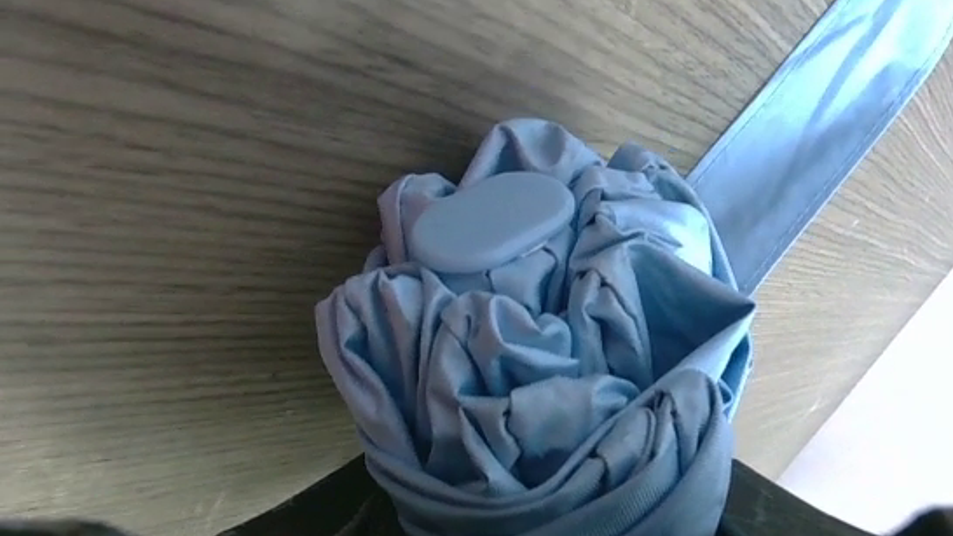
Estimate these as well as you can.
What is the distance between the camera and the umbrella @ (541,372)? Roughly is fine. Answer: 0.08 m
